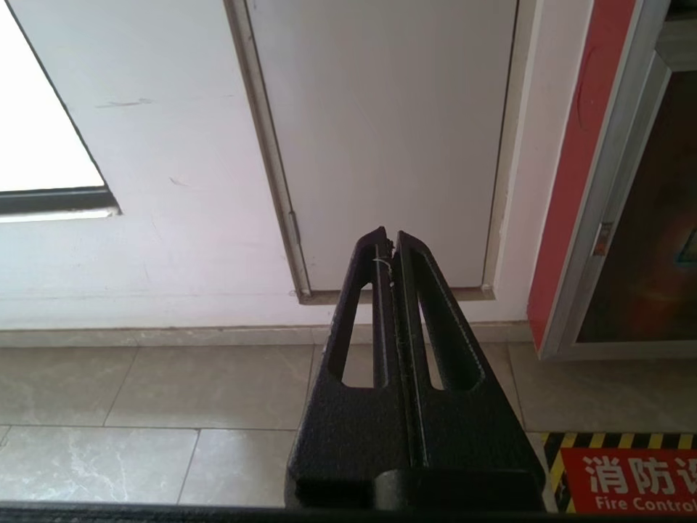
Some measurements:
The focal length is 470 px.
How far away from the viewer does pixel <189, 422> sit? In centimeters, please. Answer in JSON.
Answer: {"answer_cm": 136.7}
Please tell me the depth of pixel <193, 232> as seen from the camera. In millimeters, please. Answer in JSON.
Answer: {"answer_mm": 1249}
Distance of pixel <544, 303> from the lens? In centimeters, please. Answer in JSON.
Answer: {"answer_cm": 117.8}
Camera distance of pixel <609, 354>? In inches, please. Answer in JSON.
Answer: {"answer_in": 47.2}
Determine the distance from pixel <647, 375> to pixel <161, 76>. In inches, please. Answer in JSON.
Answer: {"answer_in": 57.2}
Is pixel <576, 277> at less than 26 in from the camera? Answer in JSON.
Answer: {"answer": false}
